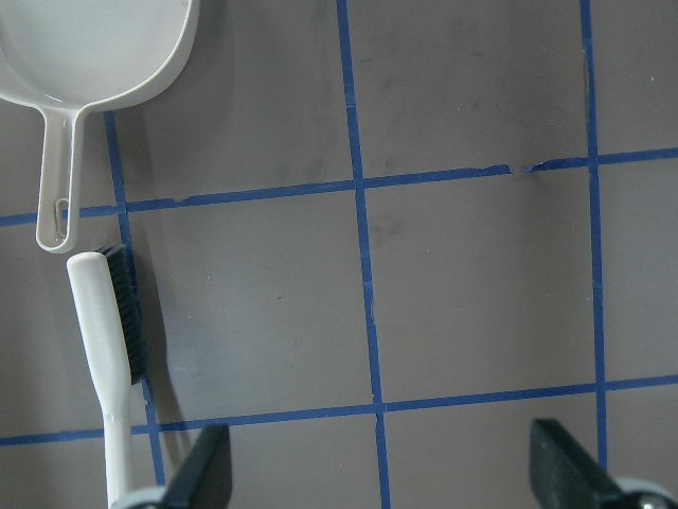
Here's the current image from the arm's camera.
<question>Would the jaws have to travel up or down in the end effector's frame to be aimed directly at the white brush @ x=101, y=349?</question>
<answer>down</answer>
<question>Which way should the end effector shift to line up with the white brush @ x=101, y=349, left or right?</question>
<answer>left</answer>
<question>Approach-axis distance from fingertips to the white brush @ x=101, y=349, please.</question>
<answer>0.298 m</answer>
